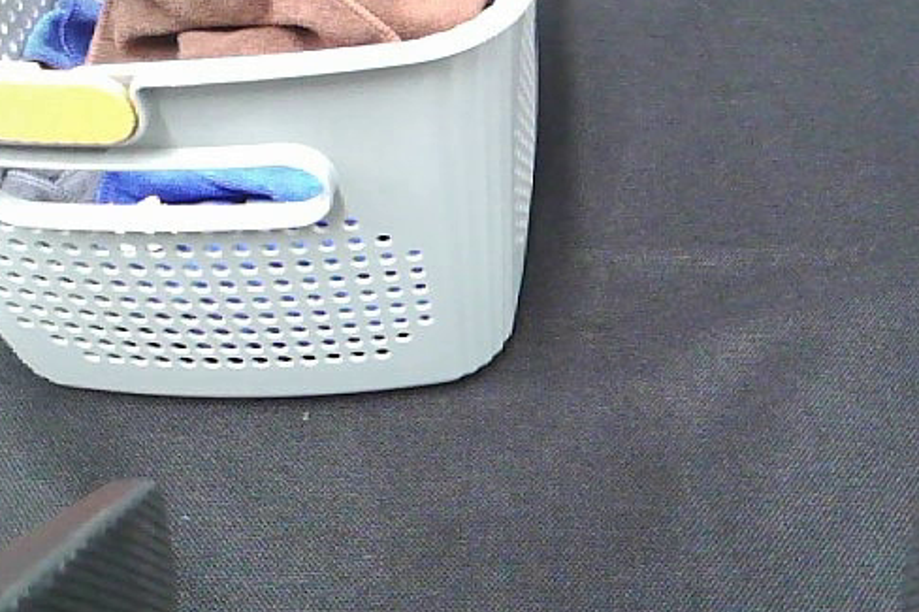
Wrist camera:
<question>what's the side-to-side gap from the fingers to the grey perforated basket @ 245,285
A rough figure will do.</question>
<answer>Left: 11 cm</answer>
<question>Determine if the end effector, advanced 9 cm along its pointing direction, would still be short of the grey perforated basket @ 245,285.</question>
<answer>Yes</answer>
